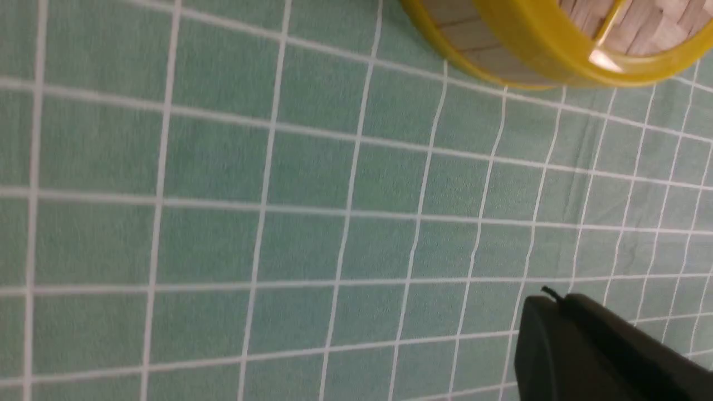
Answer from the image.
**Question:** Determine whether the spot at pixel (613, 99) is located at a distance greater than 90cm from the camera. Return a boolean.
**Answer:** false

**Question:** How far does the spot at pixel (439, 184) sit from the spot at pixel (381, 24)?
**Answer:** about 9.6cm

**Question:** Estimate how far the spot at pixel (342, 132) lies from the spot at pixel (521, 234) in the physical scene.
**Answer:** about 15.0cm

